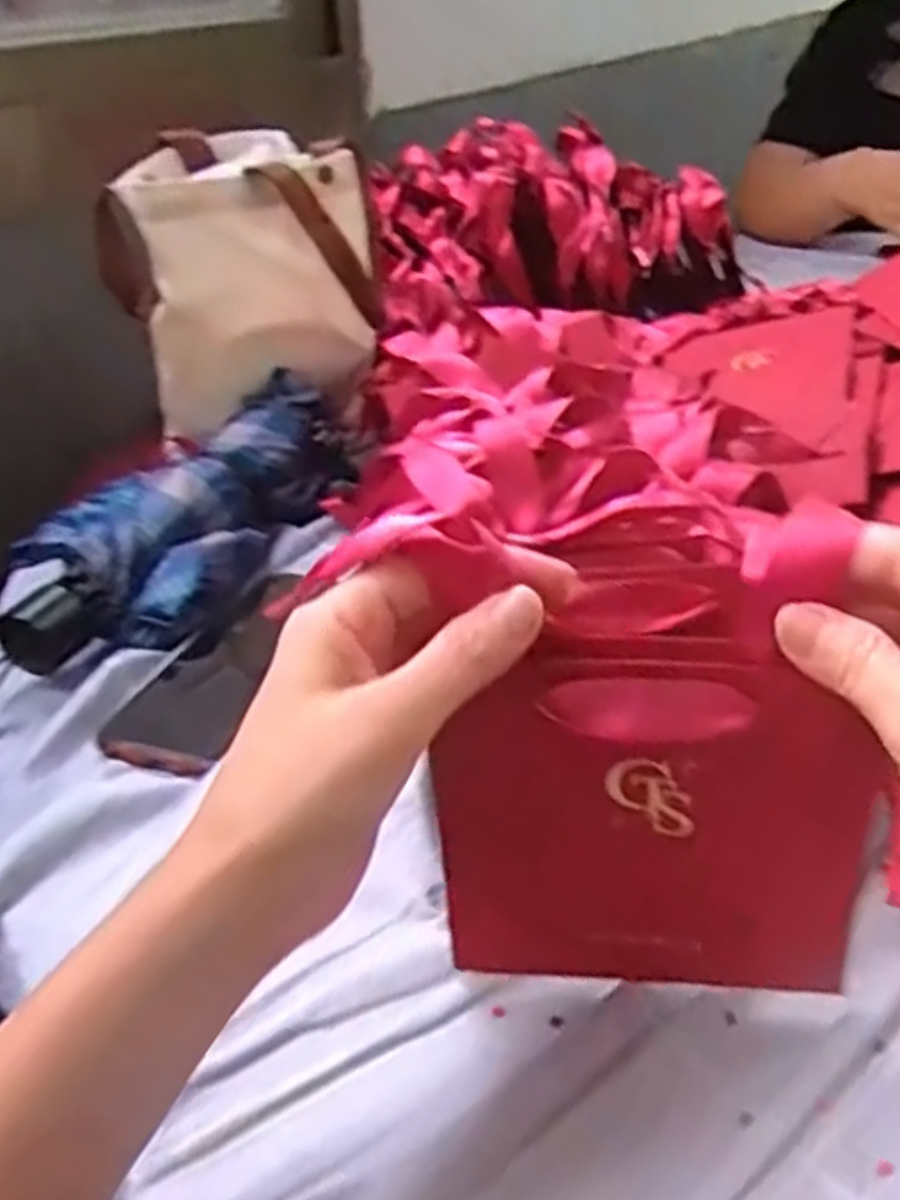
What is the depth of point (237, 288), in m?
0.641
